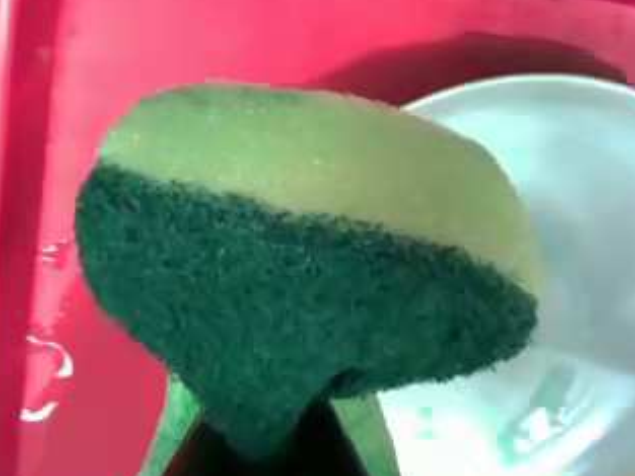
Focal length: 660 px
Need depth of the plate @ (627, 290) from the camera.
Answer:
0.234 m.
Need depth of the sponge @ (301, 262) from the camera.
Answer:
0.070 m.
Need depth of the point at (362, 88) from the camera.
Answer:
0.199 m.
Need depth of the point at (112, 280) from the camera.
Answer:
0.075 m.
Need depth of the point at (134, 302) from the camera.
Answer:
0.074 m.
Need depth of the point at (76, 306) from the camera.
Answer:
0.210 m.
